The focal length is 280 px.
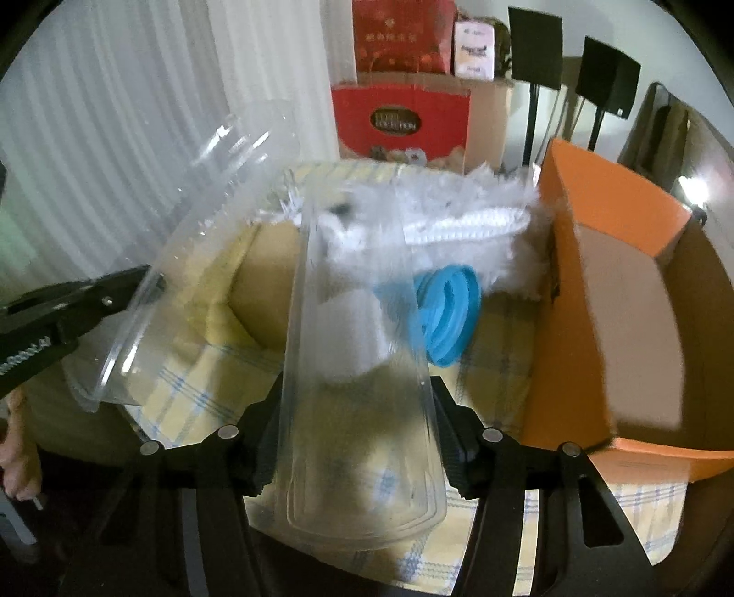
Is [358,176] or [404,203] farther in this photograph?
[358,176]

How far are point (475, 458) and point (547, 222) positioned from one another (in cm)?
17.6

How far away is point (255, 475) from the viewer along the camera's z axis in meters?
0.06

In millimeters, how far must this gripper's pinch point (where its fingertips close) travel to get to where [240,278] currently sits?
95

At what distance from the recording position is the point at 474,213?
178 mm

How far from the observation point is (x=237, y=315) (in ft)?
0.52

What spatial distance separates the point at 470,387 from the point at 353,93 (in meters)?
0.61

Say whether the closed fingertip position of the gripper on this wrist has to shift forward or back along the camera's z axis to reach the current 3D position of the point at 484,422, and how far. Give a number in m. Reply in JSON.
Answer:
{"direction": "forward", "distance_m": 0.024}

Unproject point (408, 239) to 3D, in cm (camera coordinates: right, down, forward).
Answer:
(3.6, -4.8, 19.8)

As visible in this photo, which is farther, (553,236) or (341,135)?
(341,135)

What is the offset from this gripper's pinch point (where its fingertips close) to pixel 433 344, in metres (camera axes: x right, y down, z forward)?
(0.042, -0.014, 0.031)

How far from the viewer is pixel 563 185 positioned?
146 mm

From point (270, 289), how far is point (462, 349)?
127 mm

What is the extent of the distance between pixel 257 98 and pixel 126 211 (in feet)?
0.91

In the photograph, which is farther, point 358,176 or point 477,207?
point 358,176

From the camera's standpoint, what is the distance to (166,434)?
0.525 feet

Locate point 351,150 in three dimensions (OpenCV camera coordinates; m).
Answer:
(-0.019, -0.374, 0.614)

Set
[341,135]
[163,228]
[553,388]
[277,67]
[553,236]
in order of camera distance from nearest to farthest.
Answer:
[553,388], [553,236], [277,67], [163,228], [341,135]

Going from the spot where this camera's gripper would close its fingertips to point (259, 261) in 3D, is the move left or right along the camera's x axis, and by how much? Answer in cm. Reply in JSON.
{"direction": "left", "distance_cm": 6.3}

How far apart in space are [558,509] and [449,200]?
0.622ft

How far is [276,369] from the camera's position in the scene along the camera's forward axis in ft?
0.62

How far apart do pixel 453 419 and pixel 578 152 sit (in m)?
0.30

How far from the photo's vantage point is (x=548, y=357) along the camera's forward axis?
0.14m

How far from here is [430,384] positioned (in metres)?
0.10

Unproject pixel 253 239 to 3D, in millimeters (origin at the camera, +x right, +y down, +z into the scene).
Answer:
(-73, -45, 181)

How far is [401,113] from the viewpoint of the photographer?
0.49m

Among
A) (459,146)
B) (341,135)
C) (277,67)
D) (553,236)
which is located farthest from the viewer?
(341,135)
